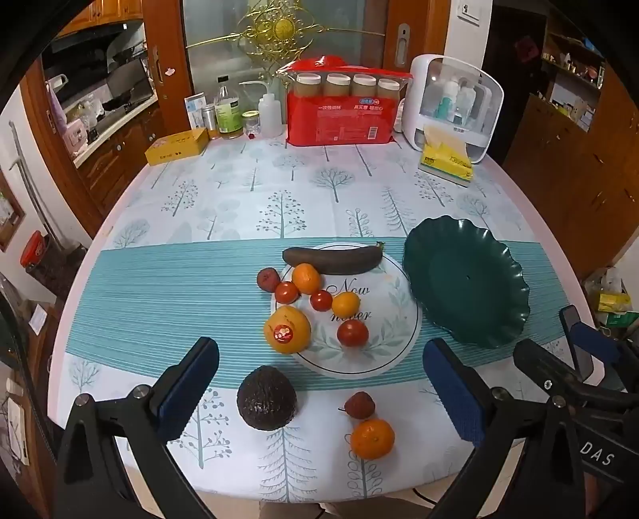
Compute the depth difference, the spot at (197, 219) minus the spot at (158, 388). Measure in centimeters.
34.5
Give me the depth of the spot at (339, 349). Measure in centimeters.
28.4
How much larger is the depth of the spot at (459, 317) than that of the spot at (176, 397)? Measure in centimeters.
23.2
Say whether the spot at (498, 105) is located less than 30cm from the camera that shot this.
nope
Now find how far the spot at (159, 176) is from the spot at (176, 397). Measure in centimeters.
64.8
Guess how far the spot at (159, 176) is from the lens. Measure in centimeters.
51.5
